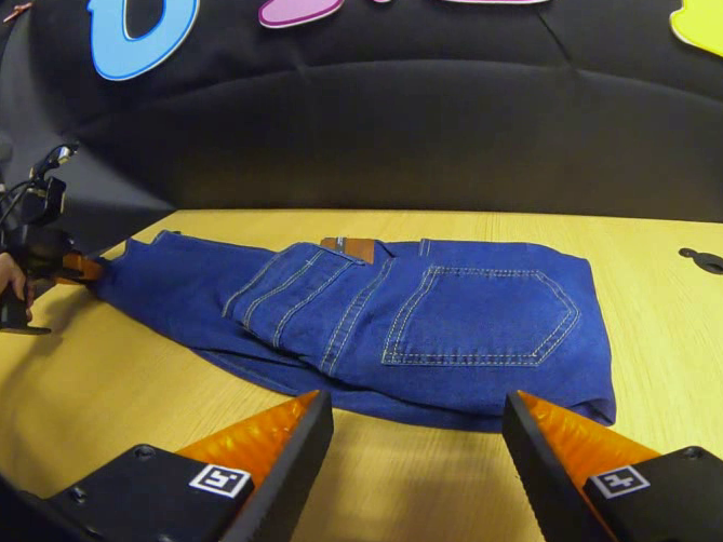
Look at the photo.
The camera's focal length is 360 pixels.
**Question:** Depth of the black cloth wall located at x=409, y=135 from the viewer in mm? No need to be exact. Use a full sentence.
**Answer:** The distance from the camera to the black cloth wall located at x=409, y=135 is 409 mm.

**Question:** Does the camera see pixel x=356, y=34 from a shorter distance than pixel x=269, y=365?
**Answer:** no

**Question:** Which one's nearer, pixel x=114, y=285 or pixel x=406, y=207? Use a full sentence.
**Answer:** In the depth comparison of pixel x=114, y=285 and pixel x=406, y=207, the closer one is pixel x=114, y=285.

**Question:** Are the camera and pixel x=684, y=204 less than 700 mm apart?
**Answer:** yes

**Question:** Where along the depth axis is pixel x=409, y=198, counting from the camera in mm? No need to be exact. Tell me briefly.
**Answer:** The depth of pixel x=409, y=198 is 484 mm.

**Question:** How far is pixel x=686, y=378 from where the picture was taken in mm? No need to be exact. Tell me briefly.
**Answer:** From the lens, pixel x=686, y=378 is about 160 mm away.

